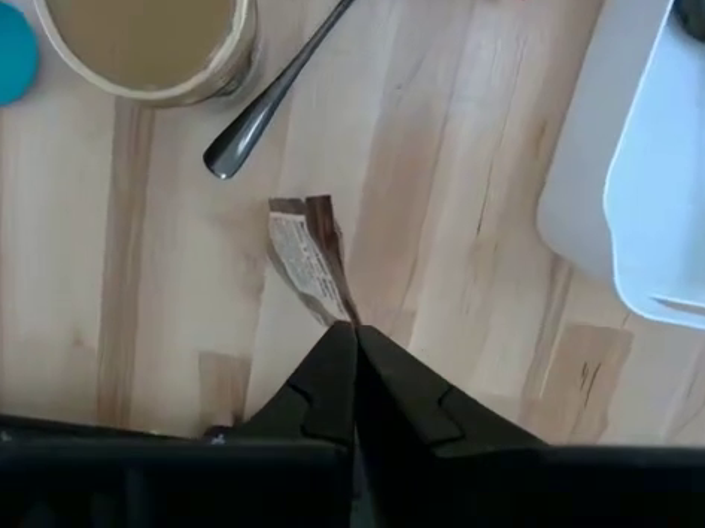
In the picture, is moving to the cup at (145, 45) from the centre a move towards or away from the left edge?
towards
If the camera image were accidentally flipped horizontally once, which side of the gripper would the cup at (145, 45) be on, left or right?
right
